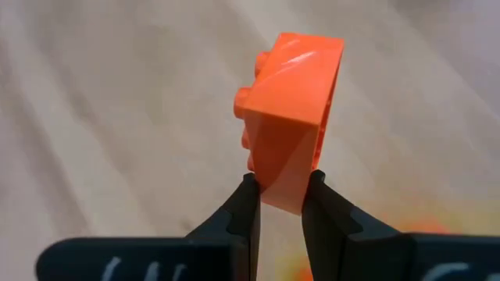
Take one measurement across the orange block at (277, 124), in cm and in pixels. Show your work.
True size ≈ 6.1 cm
Opposite edges: (262, 199), (297, 34)
Size in pixels = √((297 − 262)² + (199 − 34)²) = 169 px
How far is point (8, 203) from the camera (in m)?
0.23
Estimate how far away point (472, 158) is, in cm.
23.9
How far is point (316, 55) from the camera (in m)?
0.07
